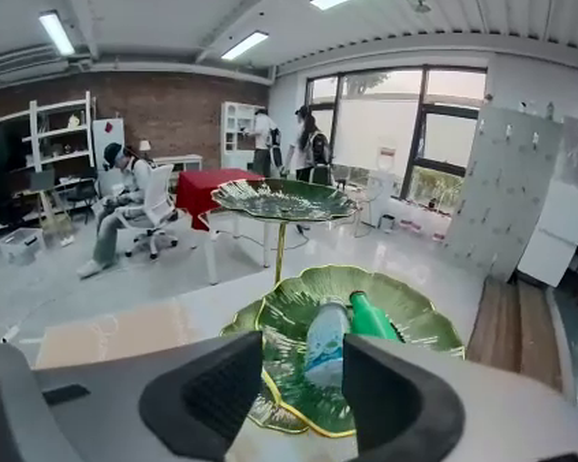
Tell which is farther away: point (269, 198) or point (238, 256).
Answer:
Point (238, 256).
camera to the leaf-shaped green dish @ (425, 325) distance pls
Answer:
The leaf-shaped green dish @ (425, 325) sits about 0.18 m away.
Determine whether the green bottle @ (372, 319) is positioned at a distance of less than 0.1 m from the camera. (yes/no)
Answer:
no
